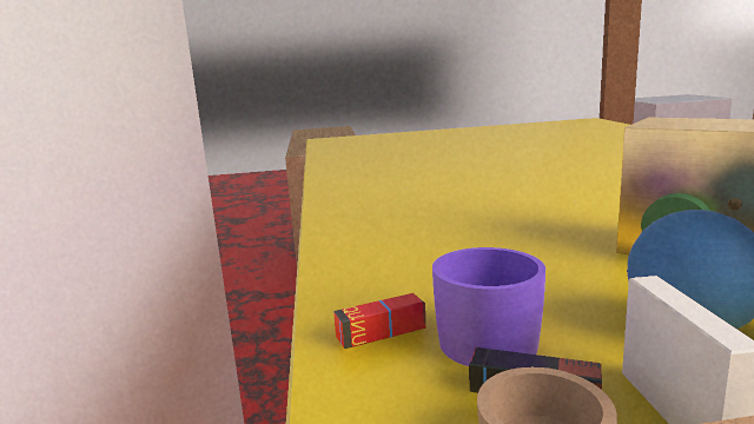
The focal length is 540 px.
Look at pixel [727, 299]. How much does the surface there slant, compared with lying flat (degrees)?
90
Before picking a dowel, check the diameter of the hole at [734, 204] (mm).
8
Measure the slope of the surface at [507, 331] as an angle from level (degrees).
86
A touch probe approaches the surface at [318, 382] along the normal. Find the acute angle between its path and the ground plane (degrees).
90
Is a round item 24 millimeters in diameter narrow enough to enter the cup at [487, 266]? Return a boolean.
true
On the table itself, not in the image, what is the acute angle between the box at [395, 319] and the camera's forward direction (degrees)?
69
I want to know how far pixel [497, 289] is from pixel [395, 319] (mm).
72
